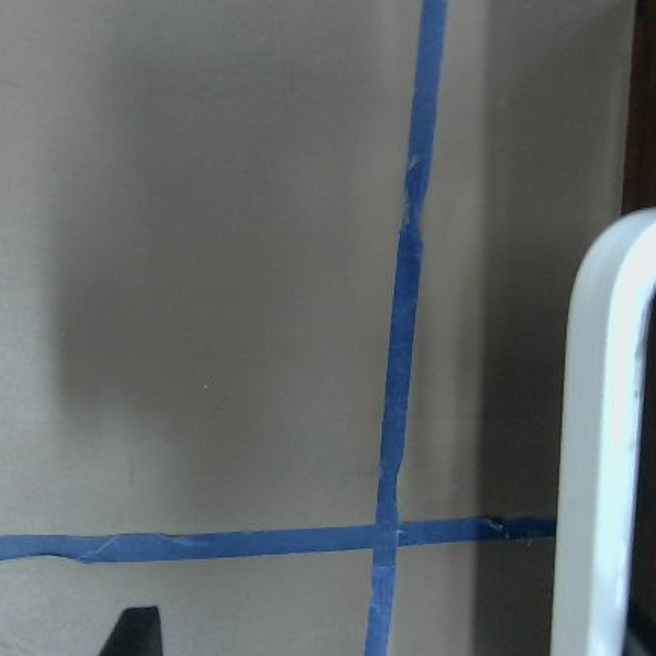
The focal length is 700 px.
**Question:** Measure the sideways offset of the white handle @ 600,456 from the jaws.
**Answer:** right by 4.8 centimetres

